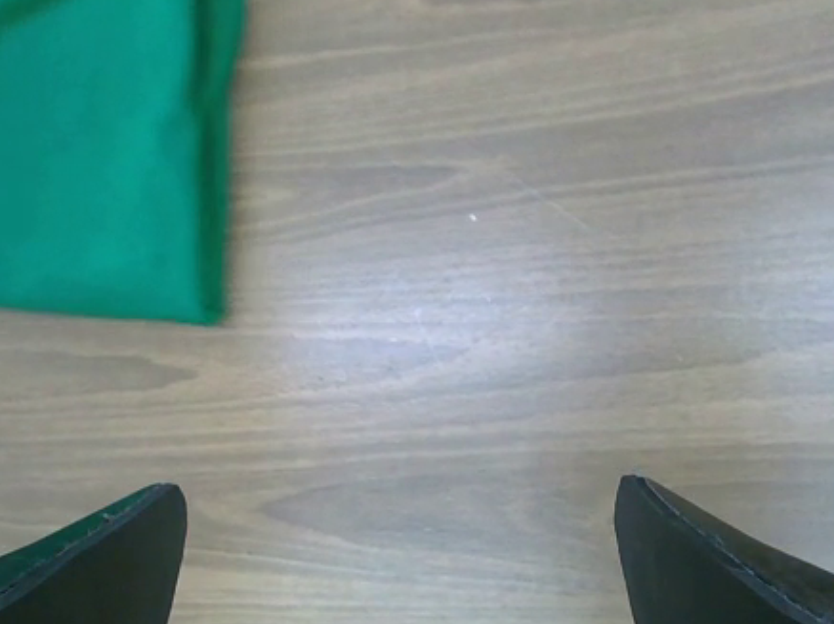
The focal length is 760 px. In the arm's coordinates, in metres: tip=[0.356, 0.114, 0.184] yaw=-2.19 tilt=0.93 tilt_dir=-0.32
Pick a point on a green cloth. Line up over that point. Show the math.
Green cloth: at (20, 94)
Where the gripper would land: (560, 448)
Offset right in the image ≈ -0.273 m
Offset up in the image ≈ 0.180 m
Image right, in the arm's axes = (cos(yaw), sin(yaw)) = (cos(-2.19), sin(-2.19)) = (-0.580, -0.814)
Image up, in the arm's axes = (-sin(yaw), cos(yaw)) = (0.814, -0.580)
Move = offset right × image right + offset up × image up = -0.273 × (-0.580, -0.814) + 0.180 × (0.814, -0.580) = (0.305, 0.118) m
New position = tip + move = (0.356, 0.114) + (0.305, 0.118) = (0.661, 0.232) m
Distance to move = √(0.305² + 0.118²) = 0.327 m
Already lined up (within 0.02 m)? 0.327 ≥ 0.02, so no
